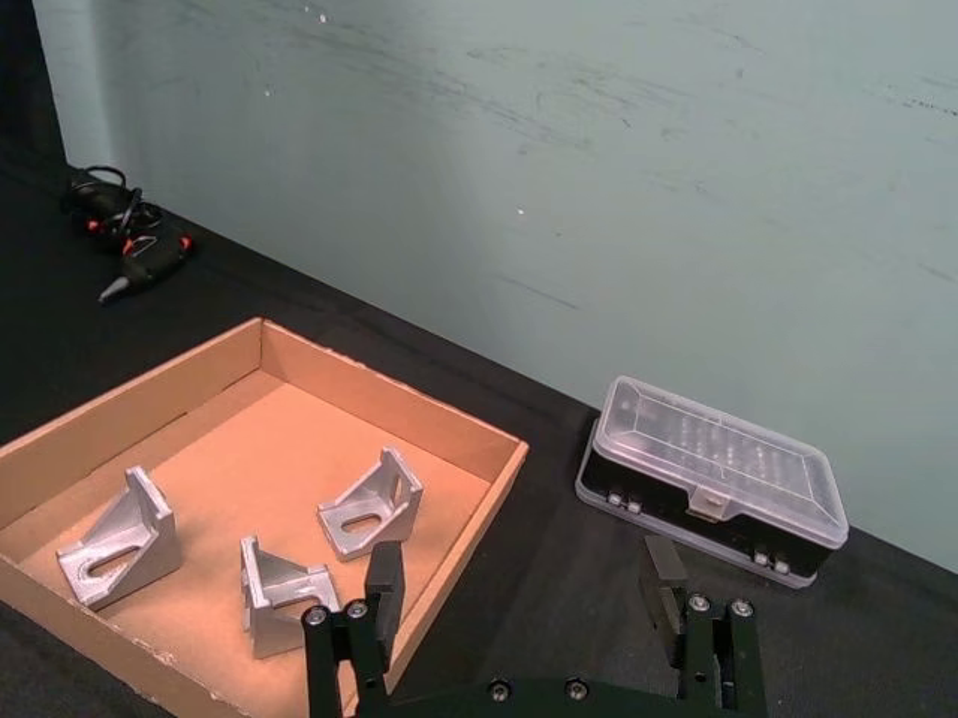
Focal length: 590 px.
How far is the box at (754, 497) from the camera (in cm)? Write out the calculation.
Real size ≈ 15.5 cm
Endpoints: (593, 433), (846, 534)
Size in pixels = √((846 − 593)² + (534 − 433)²) = 272 px
Distance = focal length × real size ÷ size in pixels = 590 × 15.5 ÷ 272 = 33.6 cm
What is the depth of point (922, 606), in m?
0.37
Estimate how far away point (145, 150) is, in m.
0.96
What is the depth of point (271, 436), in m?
0.36
